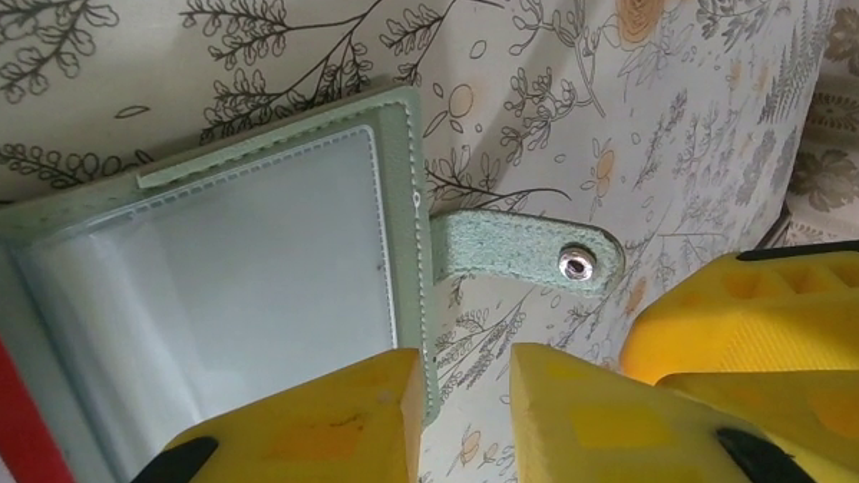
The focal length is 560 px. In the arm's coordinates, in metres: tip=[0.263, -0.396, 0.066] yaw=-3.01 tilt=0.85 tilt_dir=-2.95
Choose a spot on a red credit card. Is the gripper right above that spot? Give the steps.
Red credit card: pixel (23, 440)
Going straight down, the gripper lands at: (325, 284)
Offset right in the image ≈ -0.054 m
Offset up in the image ≈ 0.004 m
Image right, in the arm's axes = (cos(yaw), sin(yaw)) = (cos(-3.01), sin(-3.01)) = (-0.991, -0.131)
Image up, in the arm's axes = (-sin(yaw), cos(yaw)) = (0.131, -0.991)
Move = offset right × image right + offset up × image up = -0.054 × (-0.991, -0.131) + 0.004 × (0.131, -0.991) = (0.054, 0.003) m
Goal = tip + move = (0.263, -0.396) + (0.054, 0.003) = (0.317, -0.393) m
Distance to move = √(0.054² + 0.003²) = 0.054 m
Lined up (within 0.02 m)? 0.054 ≥ 0.02, so no
